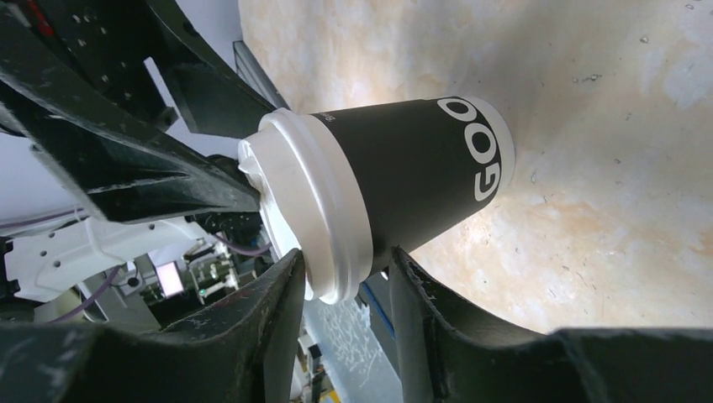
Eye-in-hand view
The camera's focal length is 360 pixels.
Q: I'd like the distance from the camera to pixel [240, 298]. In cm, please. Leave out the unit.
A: 9.1
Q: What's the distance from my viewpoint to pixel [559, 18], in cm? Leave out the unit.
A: 14.2
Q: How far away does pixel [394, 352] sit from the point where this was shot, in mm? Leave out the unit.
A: 409
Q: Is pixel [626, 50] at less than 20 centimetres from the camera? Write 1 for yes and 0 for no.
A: 1
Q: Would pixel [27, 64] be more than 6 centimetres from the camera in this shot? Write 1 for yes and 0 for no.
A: 1
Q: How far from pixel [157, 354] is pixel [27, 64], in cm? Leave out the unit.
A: 14.7
